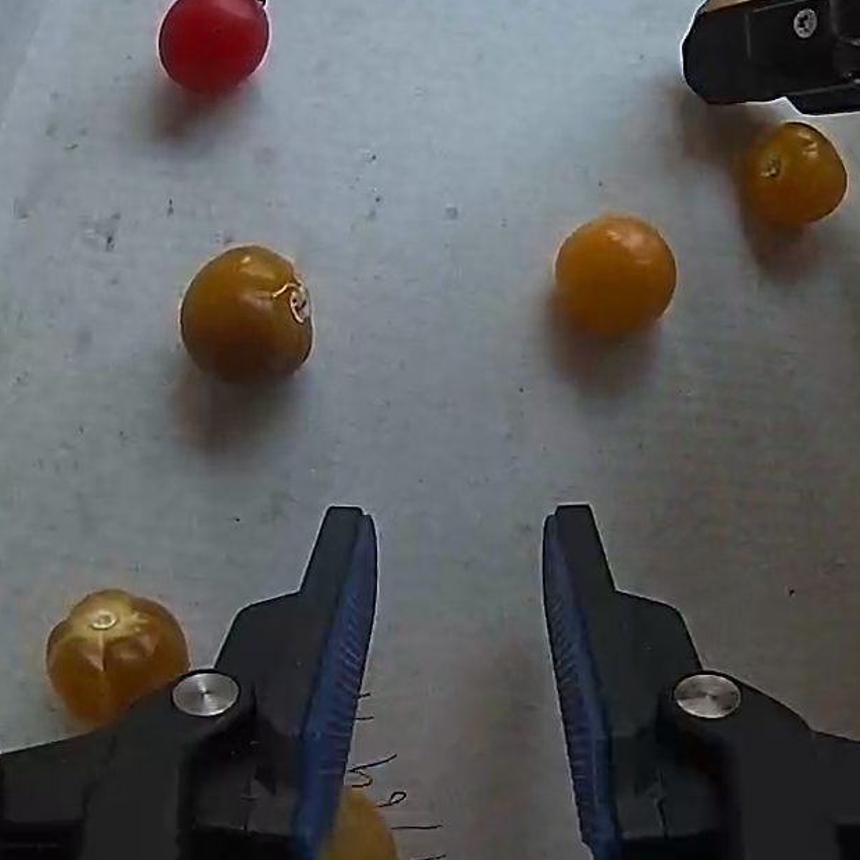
### For the longest reach from an image edge to the dark yellow tomato near 247,311, should the arm enter from the left or right edge?
right

### If each object's y is its pixel distance from the top edge of the image, which is farther from zero, the red cherry tomato near 216,28 or the dark yellow tomato near 247,311?
the dark yellow tomato

